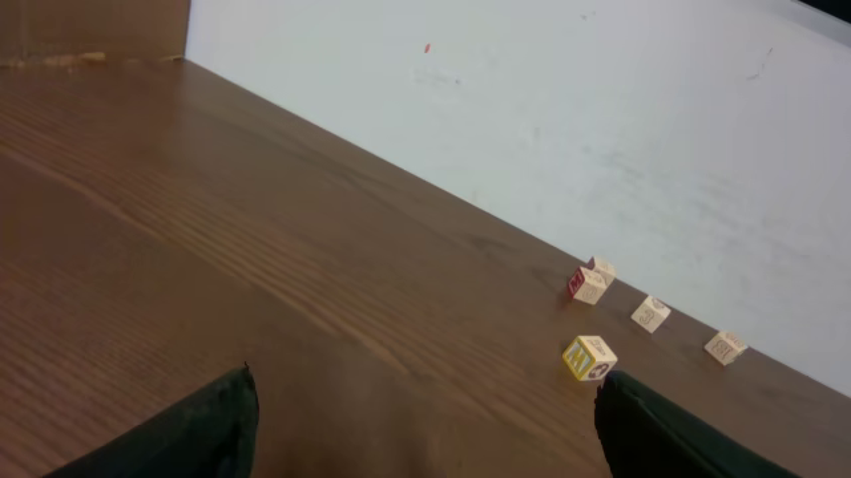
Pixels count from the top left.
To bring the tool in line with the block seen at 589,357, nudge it right.
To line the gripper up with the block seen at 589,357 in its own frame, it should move 14.6cm right and 19.7cm down.
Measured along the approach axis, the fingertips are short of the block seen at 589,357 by 23.4cm.
